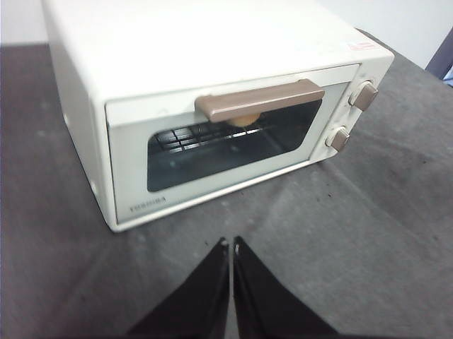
the handle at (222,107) in-plane gripper correction:
Left by 0.8 cm, up by 2.7 cm
gripper approach offset of the handle:
15.2 cm
